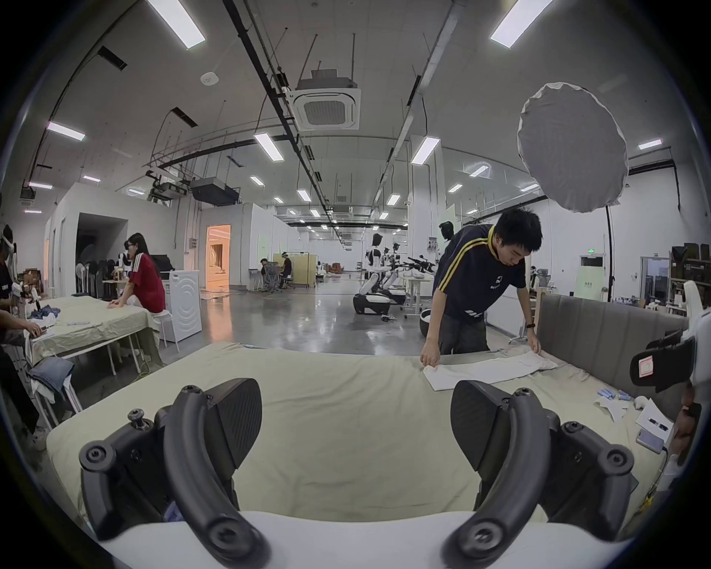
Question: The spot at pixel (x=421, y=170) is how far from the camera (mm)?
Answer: Close to 5851 mm.

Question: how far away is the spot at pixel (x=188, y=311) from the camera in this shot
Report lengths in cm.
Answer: Roughly 211 cm from the viewpoint.

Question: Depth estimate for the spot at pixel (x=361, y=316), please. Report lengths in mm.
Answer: I'd say 3980 mm.

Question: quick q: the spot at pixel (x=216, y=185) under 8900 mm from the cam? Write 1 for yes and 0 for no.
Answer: 1

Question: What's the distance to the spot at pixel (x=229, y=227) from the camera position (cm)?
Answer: It's about 667 cm away.

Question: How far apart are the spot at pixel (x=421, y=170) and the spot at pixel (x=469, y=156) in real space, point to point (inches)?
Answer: About 97 in, straight-line.

